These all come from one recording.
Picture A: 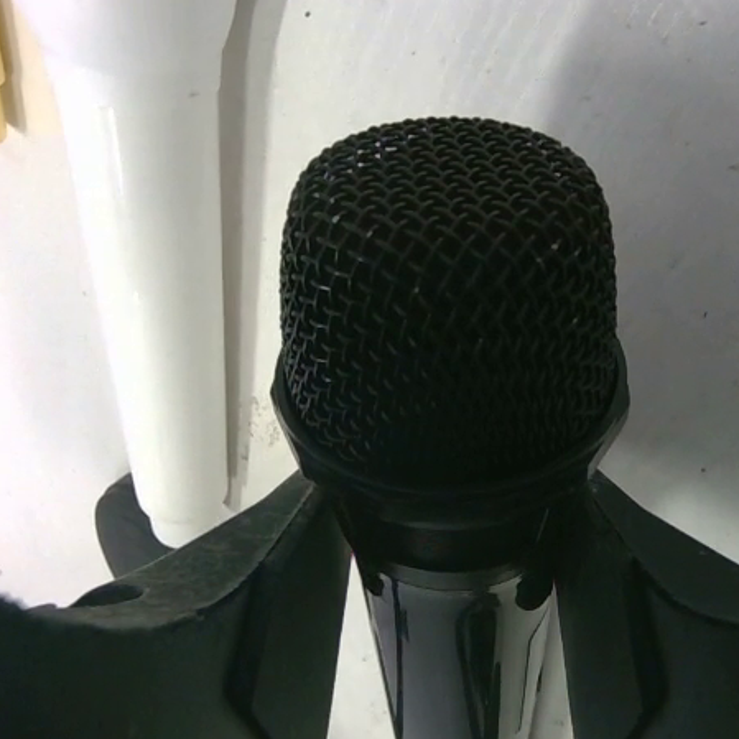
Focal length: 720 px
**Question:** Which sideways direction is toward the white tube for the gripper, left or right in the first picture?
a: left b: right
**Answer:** a

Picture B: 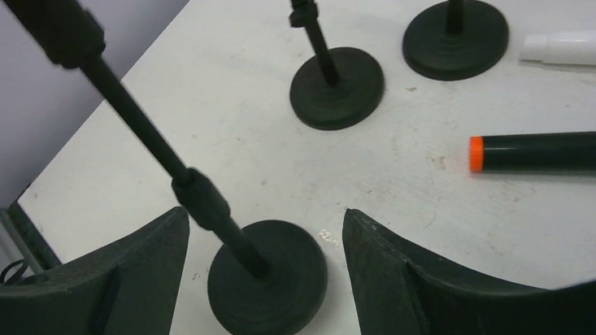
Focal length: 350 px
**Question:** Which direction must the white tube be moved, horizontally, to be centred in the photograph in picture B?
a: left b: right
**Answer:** a

